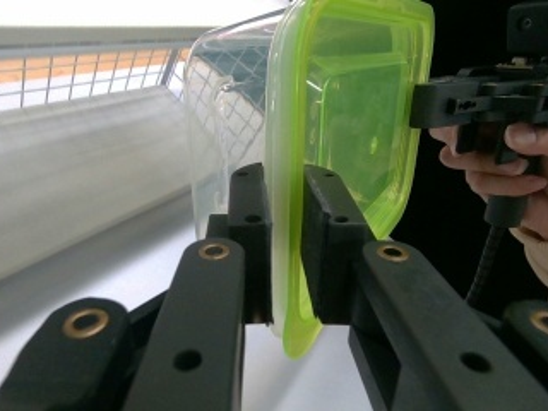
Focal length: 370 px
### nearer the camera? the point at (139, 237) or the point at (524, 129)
The point at (524, 129)

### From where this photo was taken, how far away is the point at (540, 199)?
281 millimeters

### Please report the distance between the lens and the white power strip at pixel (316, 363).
Not found

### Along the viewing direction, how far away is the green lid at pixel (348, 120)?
193 millimeters

